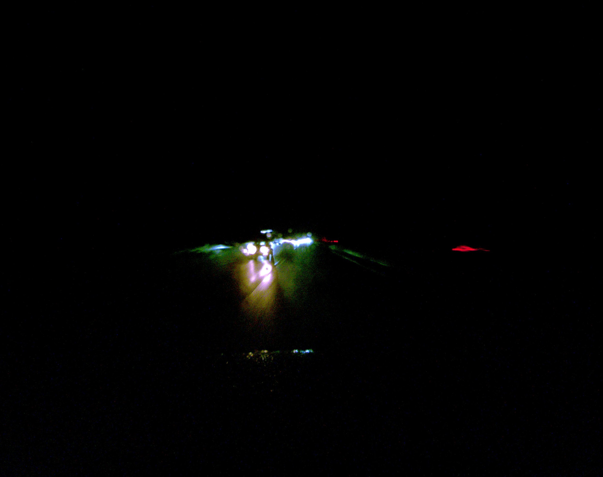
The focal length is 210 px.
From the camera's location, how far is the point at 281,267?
12479mm

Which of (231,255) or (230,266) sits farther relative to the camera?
(231,255)

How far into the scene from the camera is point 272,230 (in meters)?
43.3

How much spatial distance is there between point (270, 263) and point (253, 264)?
1138 millimetres

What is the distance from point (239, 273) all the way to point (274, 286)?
3748 mm

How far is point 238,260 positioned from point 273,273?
746 cm

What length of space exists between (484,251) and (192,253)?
31881 mm

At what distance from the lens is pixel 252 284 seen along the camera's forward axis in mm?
8006

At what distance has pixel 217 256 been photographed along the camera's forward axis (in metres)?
22.9

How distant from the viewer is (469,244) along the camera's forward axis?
143 feet

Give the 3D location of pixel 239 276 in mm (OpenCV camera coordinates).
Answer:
(-2915, 1658, 9808)

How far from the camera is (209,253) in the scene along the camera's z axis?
1092 inches

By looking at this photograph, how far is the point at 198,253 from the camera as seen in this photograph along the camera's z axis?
25.2m

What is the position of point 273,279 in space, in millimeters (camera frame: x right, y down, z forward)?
(-1250, 1607, 8899)

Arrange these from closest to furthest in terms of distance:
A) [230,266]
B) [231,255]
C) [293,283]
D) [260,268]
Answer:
[293,283] < [260,268] < [230,266] < [231,255]

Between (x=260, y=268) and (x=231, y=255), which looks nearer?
(x=260, y=268)

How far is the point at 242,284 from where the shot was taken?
7.96 meters

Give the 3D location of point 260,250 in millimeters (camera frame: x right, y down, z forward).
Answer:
(-3610, 795, 18192)

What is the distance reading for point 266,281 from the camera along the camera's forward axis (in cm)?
847

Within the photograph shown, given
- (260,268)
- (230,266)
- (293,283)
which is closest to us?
(293,283)

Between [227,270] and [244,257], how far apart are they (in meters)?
8.57

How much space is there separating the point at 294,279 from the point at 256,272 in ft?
10.1
